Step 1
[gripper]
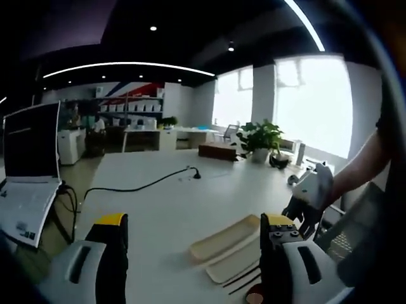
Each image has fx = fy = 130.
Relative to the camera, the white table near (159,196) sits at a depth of 48.8 centimeters.
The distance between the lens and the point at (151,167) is 77.8 centimeters.
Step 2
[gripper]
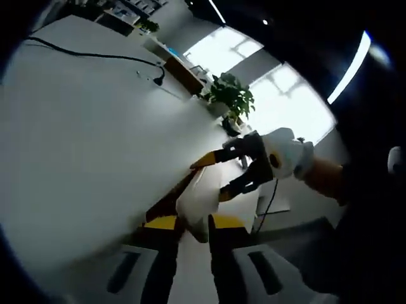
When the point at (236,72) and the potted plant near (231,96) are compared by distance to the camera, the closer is the potted plant near (231,96).
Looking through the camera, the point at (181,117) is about 42.1 centimeters away.
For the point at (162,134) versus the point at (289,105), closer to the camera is the point at (162,134).
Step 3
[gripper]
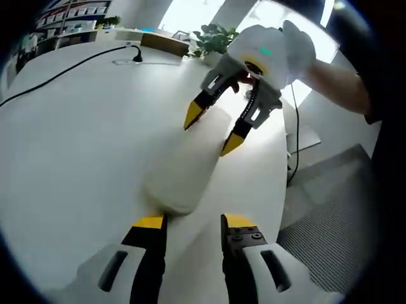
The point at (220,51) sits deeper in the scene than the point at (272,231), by 52.4 centimeters.
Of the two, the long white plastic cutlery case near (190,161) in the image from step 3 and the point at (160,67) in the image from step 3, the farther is the point at (160,67) in the image from step 3.
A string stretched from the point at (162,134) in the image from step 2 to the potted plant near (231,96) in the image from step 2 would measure 77.9 centimeters.
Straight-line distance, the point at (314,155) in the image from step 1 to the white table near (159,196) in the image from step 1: 248.9 centimeters.
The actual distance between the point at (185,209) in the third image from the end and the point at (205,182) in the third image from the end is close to 24.1 centimeters.
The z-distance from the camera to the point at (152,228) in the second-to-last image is 8.0 centimeters.
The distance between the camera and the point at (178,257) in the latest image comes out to 10.3 centimeters.
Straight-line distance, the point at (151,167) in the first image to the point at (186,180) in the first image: 26.4 centimeters.
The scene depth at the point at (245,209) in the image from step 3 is 17.7 centimeters.
